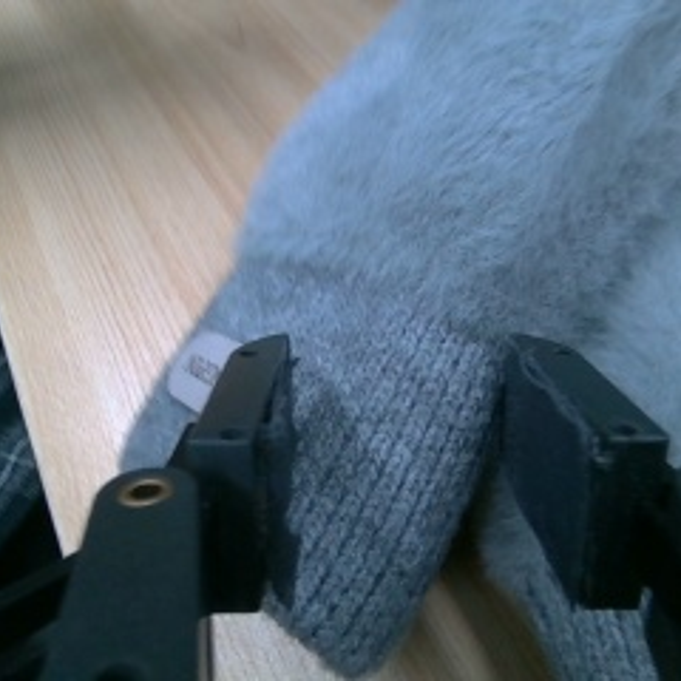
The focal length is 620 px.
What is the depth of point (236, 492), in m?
0.07
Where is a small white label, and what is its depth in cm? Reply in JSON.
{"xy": [202, 361], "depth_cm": 13.1}
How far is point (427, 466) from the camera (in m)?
0.10
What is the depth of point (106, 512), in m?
0.06
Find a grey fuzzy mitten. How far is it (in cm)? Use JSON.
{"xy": [486, 160], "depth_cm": 12.9}
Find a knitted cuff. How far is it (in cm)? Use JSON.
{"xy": [392, 375], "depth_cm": 10.5}
